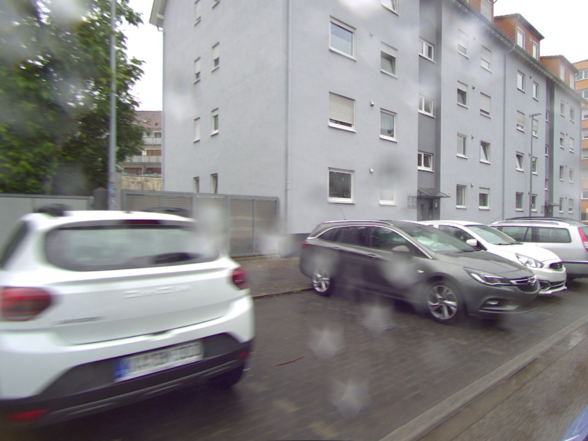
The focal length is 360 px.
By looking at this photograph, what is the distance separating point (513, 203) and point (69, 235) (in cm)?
2690

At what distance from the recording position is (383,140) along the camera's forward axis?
15.4 metres

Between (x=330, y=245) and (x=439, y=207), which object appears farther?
(x=439, y=207)

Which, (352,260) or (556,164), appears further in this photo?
(556,164)

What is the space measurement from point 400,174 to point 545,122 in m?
19.6

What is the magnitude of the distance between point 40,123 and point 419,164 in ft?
54.8

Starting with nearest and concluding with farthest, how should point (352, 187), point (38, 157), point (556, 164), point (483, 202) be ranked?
point (38, 157) → point (352, 187) → point (483, 202) → point (556, 164)

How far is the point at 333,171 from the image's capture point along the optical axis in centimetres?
1400

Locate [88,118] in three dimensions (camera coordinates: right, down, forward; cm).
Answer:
(-471, -225, 862)

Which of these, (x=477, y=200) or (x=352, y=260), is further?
(x=477, y=200)

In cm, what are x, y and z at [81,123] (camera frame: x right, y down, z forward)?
(-494, -217, 874)

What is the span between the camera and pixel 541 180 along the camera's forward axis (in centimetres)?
2706

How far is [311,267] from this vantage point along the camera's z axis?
25.0ft

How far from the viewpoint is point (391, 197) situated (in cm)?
1605

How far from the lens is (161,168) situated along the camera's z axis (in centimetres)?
2126

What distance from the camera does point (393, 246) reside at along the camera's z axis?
5965mm

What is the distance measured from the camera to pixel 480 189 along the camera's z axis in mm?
20888

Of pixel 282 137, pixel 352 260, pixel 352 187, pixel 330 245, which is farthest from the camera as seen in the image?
pixel 352 187

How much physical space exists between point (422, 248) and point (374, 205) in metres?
9.64

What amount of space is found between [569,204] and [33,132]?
124 ft

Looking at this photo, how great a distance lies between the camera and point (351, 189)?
14376 millimetres

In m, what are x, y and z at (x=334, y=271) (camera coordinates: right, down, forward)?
(0.81, 0.96, 7.09)

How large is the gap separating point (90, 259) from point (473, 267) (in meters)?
4.67
